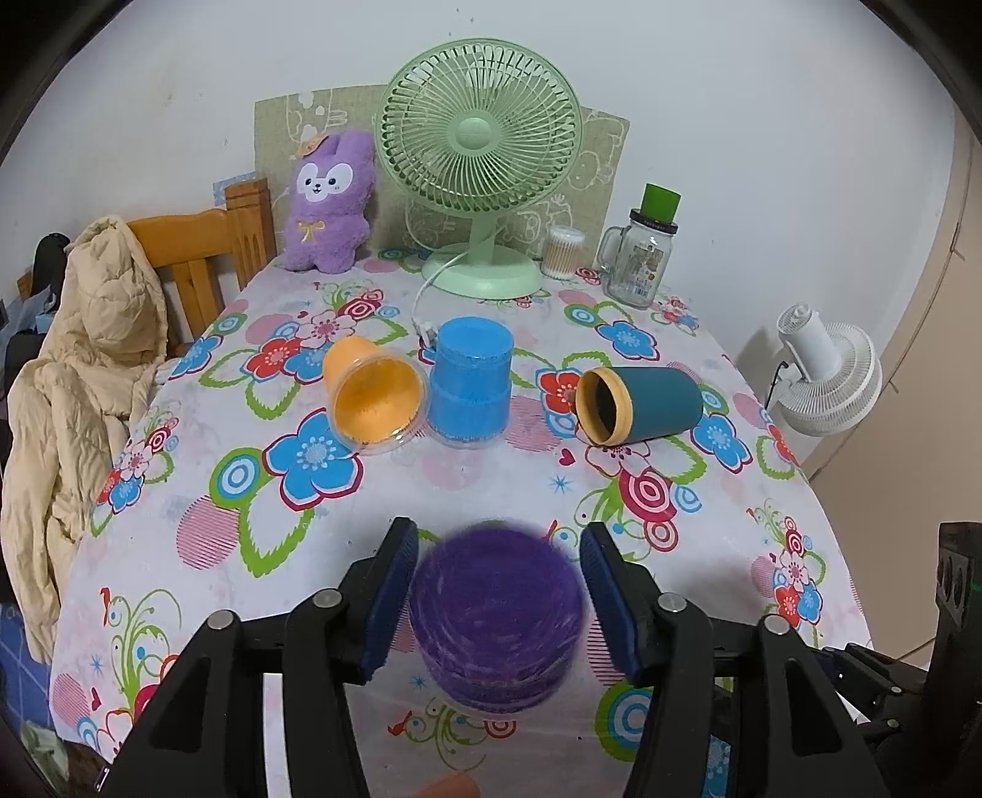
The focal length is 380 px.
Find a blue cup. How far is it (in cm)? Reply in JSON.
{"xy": [472, 369], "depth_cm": 24.6}
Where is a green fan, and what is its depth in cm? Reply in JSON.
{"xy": [479, 123], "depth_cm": 27.4}
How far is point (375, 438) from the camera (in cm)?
28.1
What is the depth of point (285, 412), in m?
0.290
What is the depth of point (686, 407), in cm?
30.1
